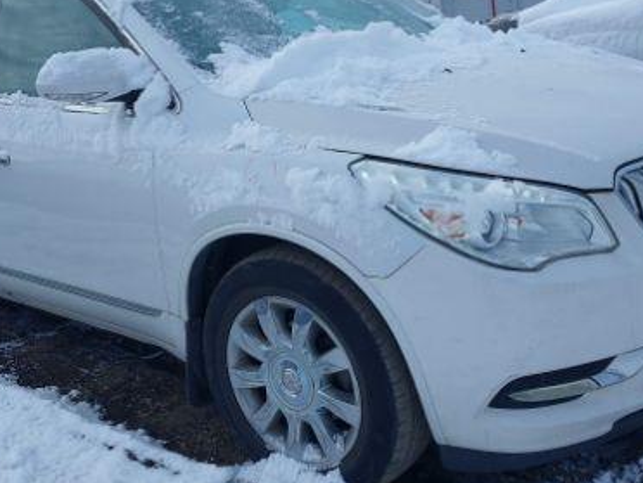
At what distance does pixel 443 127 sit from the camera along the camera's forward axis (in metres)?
2.49

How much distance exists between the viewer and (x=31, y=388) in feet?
12.3

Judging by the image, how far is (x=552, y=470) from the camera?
2867mm

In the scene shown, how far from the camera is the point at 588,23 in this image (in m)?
6.68

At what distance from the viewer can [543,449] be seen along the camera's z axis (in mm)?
2434

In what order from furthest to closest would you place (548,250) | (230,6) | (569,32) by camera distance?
(569,32), (230,6), (548,250)

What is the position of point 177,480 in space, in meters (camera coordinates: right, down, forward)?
(-0.47, 0.77, 2.95)

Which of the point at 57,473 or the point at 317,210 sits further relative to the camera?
the point at 57,473

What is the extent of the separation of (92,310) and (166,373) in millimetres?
566

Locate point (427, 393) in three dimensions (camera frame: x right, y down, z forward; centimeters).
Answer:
(28, 40, 245)

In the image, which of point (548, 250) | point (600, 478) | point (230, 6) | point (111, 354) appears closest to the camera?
point (548, 250)

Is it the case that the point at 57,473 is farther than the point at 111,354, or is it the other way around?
the point at 111,354

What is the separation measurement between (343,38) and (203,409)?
148 centimetres

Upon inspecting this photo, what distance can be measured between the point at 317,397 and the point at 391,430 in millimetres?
282

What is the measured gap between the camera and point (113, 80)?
2903mm

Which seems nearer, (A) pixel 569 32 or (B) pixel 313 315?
(B) pixel 313 315

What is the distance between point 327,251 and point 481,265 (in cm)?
43

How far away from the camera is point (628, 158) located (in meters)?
2.46

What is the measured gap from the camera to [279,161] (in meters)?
2.63

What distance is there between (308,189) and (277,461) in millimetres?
893

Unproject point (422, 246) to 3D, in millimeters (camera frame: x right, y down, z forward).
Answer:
(258, 13, 2361)

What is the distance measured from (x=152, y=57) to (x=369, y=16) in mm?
1110

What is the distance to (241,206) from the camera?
269 centimetres
